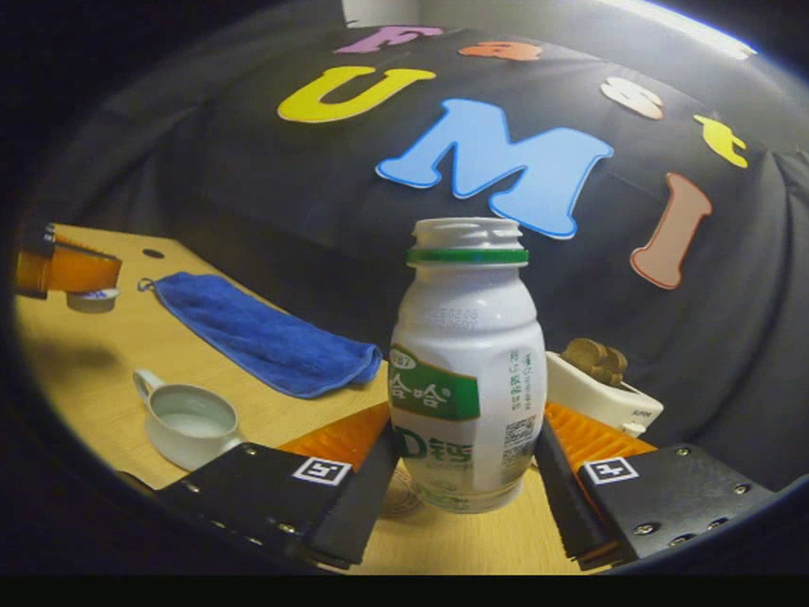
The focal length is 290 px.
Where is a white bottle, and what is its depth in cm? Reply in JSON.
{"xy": [466, 357], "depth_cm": 8.7}
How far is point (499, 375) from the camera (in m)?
0.090
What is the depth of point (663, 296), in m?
0.444
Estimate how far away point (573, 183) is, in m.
0.420
